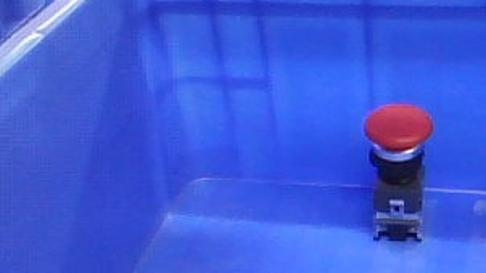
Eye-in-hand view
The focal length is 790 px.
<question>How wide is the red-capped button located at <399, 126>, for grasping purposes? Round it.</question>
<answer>About 3cm</answer>
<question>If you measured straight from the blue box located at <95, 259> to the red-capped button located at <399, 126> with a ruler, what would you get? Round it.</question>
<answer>About 17cm</answer>
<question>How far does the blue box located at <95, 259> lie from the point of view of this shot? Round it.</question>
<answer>About 40cm</answer>
